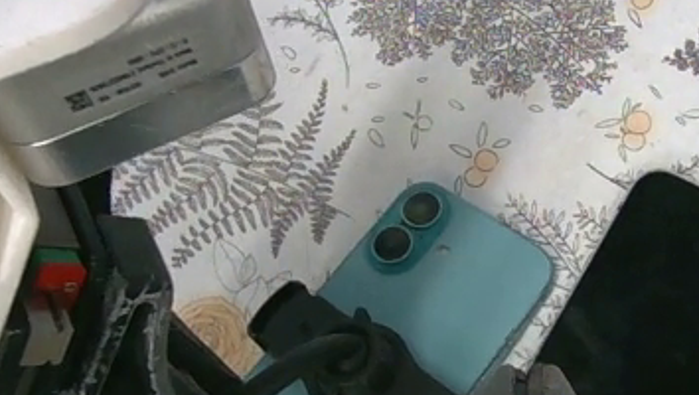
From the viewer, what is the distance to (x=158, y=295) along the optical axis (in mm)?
168

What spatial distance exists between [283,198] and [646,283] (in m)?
0.154

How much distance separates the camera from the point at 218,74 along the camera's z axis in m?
0.141

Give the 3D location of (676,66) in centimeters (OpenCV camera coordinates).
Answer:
(12.6, -5.2, 31.9)

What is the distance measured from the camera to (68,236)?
0.532 ft

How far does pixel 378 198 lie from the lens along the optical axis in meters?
0.350

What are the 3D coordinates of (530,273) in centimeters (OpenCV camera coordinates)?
(6.6, 2.8, 30.8)

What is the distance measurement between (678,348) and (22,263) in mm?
214

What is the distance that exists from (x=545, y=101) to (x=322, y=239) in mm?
105

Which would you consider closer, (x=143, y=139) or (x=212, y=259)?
(x=143, y=139)

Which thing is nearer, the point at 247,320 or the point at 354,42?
the point at 247,320

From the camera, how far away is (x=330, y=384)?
290 millimetres

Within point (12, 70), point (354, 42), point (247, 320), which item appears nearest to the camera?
point (12, 70)

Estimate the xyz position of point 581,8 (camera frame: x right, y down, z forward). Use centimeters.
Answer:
(9.4, -7.7, 34.3)

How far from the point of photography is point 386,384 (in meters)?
0.290

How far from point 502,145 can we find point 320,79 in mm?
87

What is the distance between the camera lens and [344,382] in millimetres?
288

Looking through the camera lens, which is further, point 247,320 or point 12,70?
point 247,320

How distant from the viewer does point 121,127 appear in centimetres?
14.1

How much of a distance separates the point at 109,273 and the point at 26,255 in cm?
2.3

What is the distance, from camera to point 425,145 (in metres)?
0.350

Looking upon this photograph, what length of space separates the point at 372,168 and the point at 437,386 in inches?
3.95

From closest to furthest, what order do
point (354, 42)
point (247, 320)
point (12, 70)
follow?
point (12, 70), point (247, 320), point (354, 42)
